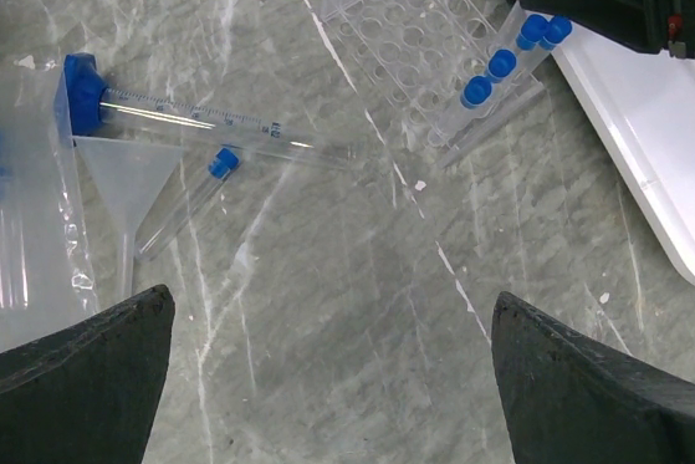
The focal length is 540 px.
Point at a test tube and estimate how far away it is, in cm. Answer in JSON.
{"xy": [225, 163], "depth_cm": 32.7}
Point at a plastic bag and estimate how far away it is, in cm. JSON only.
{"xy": [16, 294], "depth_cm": 30.7}
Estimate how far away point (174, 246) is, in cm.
32.4
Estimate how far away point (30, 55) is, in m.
0.333
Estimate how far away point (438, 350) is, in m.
0.333
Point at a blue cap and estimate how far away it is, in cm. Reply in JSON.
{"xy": [86, 86], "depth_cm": 29.5}
